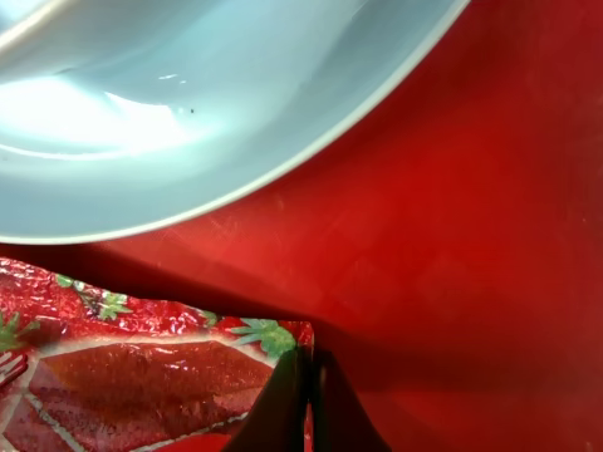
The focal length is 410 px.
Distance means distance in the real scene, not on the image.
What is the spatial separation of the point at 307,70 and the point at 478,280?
57mm

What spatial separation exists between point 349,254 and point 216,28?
0.178 ft

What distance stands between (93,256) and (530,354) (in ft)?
0.346

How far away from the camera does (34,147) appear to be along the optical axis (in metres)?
0.092

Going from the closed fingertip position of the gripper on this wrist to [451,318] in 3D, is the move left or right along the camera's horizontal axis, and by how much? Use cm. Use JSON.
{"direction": "right", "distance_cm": 3.2}

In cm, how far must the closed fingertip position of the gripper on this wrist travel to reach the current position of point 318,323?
1.2

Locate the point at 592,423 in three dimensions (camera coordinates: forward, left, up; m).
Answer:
(0.092, -0.068, -0.046)

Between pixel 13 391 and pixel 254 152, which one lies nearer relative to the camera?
pixel 254 152

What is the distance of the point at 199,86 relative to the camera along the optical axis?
3.33 inches

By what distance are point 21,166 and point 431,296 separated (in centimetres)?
9.5

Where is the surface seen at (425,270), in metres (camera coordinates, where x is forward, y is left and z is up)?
(0.090, -0.027, -0.010)

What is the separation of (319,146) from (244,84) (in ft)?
0.090

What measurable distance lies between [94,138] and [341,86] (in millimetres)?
56

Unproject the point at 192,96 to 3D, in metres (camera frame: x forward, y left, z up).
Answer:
(0.085, 0.022, 0.027)

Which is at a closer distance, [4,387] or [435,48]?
[435,48]

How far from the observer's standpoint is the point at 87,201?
0.085m

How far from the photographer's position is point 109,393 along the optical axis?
0.100 metres

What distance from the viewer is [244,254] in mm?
95

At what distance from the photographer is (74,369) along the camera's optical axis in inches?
3.95

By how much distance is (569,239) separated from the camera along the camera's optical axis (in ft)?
0.275

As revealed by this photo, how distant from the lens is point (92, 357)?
100 millimetres

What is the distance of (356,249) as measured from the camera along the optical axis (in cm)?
9.1

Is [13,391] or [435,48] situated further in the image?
[13,391]

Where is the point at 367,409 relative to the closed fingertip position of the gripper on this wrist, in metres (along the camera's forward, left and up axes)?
(0.004, -0.015, -0.011)
